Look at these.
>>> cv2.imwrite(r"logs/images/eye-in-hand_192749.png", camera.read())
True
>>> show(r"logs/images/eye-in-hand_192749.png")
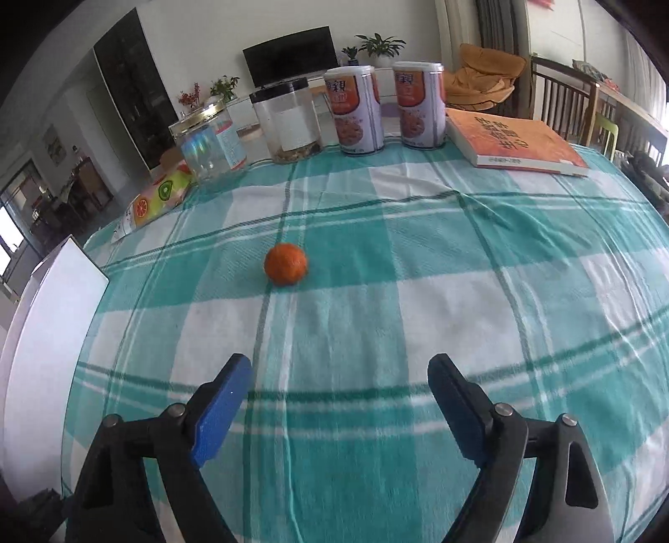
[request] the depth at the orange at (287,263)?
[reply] About 18.1 centimetres
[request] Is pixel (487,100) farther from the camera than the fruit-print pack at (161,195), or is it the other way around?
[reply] Pixel (487,100)
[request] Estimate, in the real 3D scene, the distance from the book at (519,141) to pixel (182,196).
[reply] About 49.7 centimetres
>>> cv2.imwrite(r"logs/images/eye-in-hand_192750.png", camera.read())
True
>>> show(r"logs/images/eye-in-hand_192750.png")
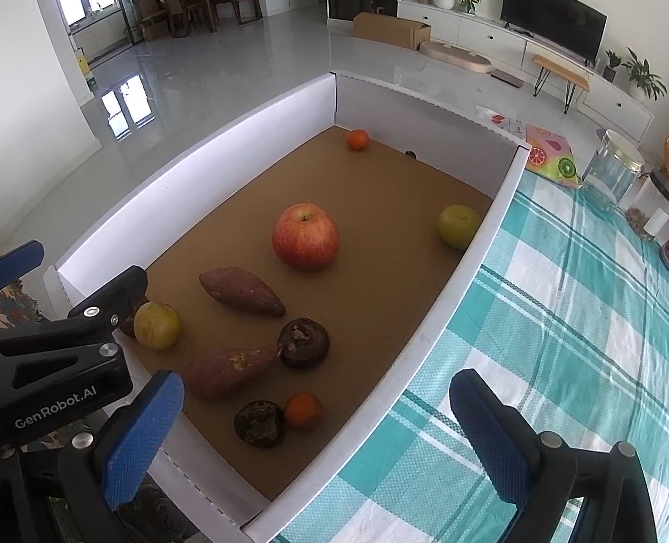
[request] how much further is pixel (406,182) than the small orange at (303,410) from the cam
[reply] About 17.0 centimetres
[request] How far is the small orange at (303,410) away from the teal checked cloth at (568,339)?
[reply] About 30.6 centimetres
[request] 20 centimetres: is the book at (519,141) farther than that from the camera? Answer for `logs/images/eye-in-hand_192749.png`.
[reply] Yes
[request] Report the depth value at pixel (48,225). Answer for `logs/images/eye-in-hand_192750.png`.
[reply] About 115.0 centimetres
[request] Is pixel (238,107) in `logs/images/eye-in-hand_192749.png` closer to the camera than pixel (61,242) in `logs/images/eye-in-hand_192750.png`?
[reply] No
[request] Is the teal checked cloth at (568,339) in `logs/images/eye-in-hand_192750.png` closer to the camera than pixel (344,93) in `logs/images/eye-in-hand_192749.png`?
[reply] No
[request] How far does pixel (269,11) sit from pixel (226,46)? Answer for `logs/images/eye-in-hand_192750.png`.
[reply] About 133.7 centimetres
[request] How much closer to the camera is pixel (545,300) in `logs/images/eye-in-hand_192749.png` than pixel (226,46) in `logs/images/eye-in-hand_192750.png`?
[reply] 222.2 centimetres
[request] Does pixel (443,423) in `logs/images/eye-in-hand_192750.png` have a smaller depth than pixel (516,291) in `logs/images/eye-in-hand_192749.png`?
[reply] No
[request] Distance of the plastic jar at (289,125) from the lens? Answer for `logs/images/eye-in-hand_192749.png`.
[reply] About 28.9 centimetres
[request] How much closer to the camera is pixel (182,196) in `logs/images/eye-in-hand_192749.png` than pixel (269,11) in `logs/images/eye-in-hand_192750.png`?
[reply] 266.3 centimetres
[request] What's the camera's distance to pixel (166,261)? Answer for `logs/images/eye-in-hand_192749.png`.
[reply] About 25.9 centimetres
